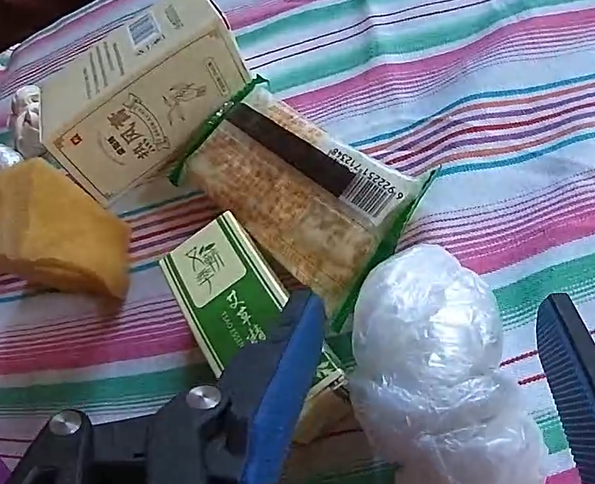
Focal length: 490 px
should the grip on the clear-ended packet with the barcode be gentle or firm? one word Gentle
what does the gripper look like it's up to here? It seems to be reaching with open jaws to pick up an item from the cloth.
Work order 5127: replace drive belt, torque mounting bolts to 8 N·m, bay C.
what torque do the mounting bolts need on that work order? The mounting bolts need 8 N·m.
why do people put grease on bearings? Grease cuts friction and wear and helps keep dirt and moisture out.
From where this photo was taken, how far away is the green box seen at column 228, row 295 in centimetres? around 14.6 centimetres
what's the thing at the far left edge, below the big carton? It's a yellow-orange block with a smooth, slightly rounded surface.
